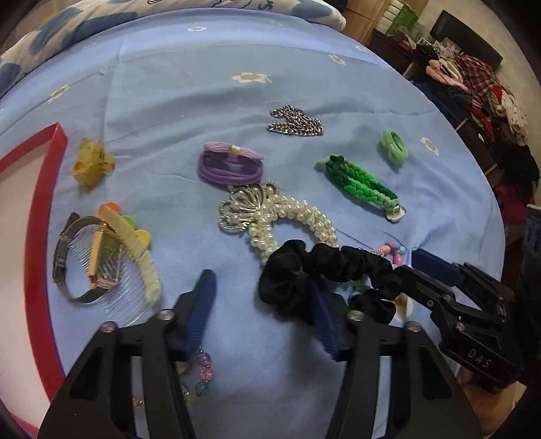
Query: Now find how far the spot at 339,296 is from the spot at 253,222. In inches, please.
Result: roughly 2.9 inches
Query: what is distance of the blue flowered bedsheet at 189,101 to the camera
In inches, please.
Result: Around 7.4 inches.
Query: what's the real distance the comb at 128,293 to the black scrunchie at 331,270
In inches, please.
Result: 4.7 inches
